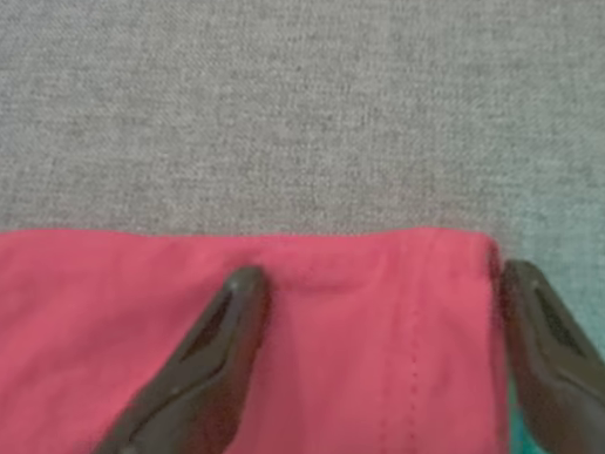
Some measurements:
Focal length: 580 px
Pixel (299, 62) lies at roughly 0.125 metres from the camera.
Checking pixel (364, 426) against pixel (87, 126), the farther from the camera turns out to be pixel (87, 126).
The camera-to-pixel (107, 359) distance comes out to 0.106 metres.
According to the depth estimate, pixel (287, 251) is 0.106 metres from the camera.
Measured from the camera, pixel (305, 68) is 0.124 metres away.
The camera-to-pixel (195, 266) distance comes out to 0.109 metres.
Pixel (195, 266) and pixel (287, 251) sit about 0.017 metres from each other.
